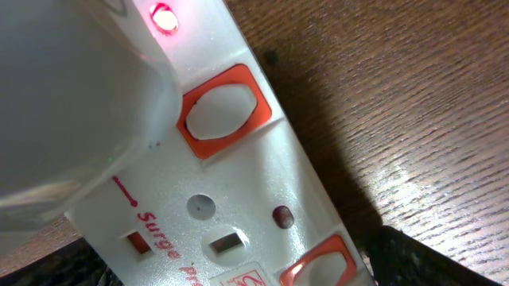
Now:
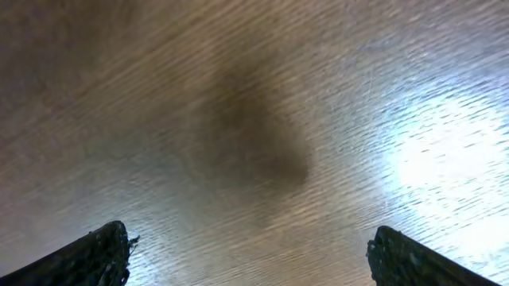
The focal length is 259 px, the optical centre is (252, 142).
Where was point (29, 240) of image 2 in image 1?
out of view
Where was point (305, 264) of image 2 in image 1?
out of view
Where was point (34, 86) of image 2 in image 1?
out of view
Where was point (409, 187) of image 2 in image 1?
out of view
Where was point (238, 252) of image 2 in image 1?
out of view
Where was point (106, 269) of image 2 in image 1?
on the gripper
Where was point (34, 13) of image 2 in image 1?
out of view
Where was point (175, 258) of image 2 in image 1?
out of view
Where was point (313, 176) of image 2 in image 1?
out of view
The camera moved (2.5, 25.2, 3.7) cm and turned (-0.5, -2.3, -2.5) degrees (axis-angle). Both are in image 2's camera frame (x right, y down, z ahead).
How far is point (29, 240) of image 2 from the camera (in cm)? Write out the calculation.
In image 1: out of view, so can't triangulate
Estimated depth ≈ 15.6 cm
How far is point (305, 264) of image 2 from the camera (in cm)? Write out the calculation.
In image 1: out of view, so can't triangulate
Estimated depth ≈ 14.4 cm
